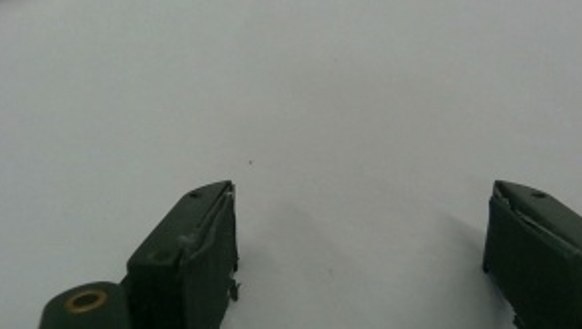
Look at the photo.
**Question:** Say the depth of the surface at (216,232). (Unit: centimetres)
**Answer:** 7.7 centimetres.

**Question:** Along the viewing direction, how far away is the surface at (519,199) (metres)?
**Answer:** 0.080 metres.

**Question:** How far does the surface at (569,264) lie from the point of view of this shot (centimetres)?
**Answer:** 6.2 centimetres.

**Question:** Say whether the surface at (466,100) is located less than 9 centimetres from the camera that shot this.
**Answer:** No.

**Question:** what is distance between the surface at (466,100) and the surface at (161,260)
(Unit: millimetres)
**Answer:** 105 millimetres.

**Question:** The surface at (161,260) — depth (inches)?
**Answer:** 2.5 inches.

